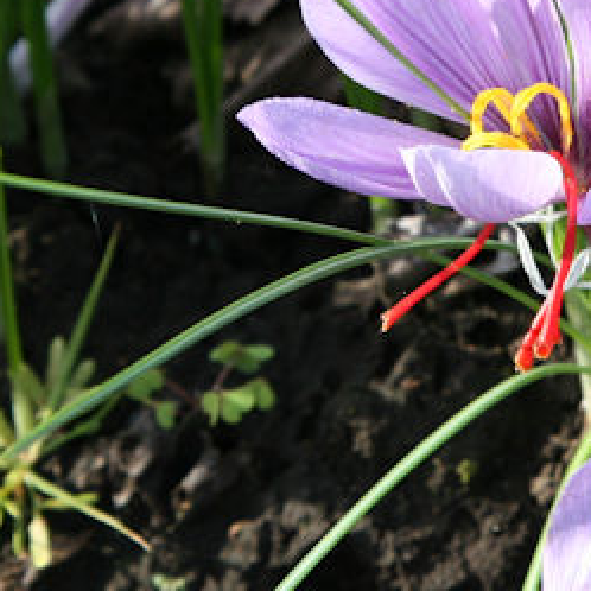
Whats the length of the saffron thread at pixel x=554, y=300 Answer: about 2.8 cm
Which sits closer to the camera, the crocus flower at pixel x=485, y=65 or the clump of leaves at pixel x=219, y=392, in this frame? Answer: the crocus flower
